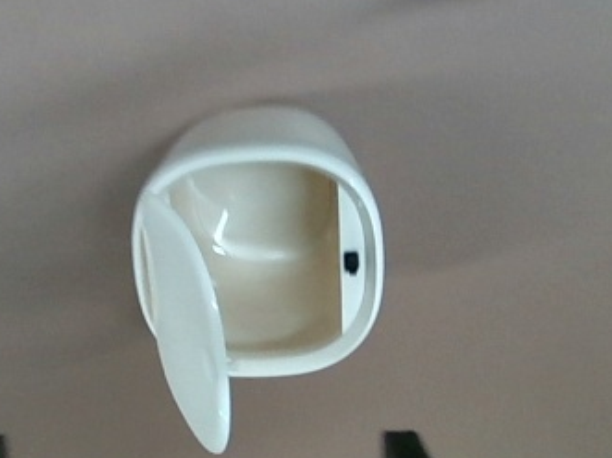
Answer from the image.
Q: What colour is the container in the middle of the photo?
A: The container is white, with a creamy tint inside.
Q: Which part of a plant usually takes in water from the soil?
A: The roots
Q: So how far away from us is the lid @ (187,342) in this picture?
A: 38.1 centimeters.
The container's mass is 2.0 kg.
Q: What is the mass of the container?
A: The container's mass is 2.0 kg.
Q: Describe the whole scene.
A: A glossy white container with rounded corners is on a plain brownish-grey surface, with its opening facing the camera. Its flap is swung open to the left, and the inside looks empty apart from a small black part at the right edge. Dark tips, probably from the gripper, show at the bottom of the photo.
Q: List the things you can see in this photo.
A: container, swung-open lid, gripper tips, plain surface
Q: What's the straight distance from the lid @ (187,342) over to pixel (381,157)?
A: 19.1 centimeters.
